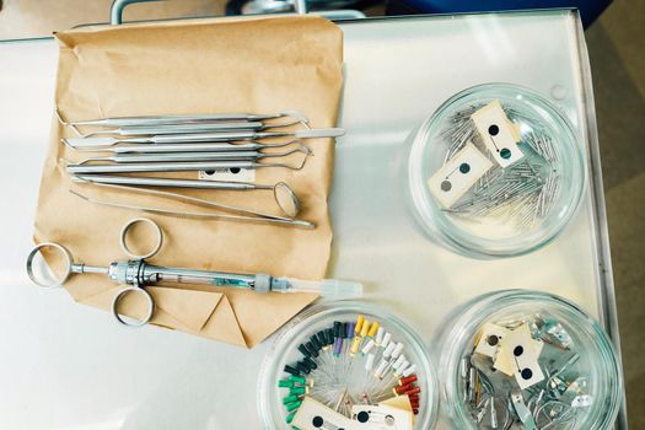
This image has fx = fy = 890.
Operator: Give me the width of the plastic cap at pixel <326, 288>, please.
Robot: 1.1 centimeters.
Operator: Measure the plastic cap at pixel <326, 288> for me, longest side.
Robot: 5.5 centimeters.
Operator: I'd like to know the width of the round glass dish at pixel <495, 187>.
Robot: 11.7 centimeters.
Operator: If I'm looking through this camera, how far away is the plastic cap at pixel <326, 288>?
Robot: 59.5 centimeters.
